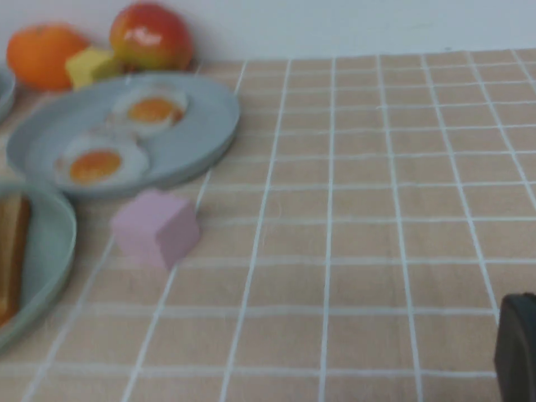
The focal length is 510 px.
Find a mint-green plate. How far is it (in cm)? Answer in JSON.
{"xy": [52, 222], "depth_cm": 34.5}
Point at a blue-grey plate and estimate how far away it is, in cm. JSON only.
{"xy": [186, 148], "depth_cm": 42.0}
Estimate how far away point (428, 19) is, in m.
0.536
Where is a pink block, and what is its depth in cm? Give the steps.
Pixel: (154, 225)
Opposite edges: (128, 254), (188, 199)
Span in the image = √((188 - 128)² + (254 - 199)²) = 81 px
Physical span ≈ 5.1 cm
Distance from the camera = focal length × physical span / span in the image = 510 × 5.1 / 81 = 32.1 cm
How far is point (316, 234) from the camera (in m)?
0.338
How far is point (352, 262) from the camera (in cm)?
31.7
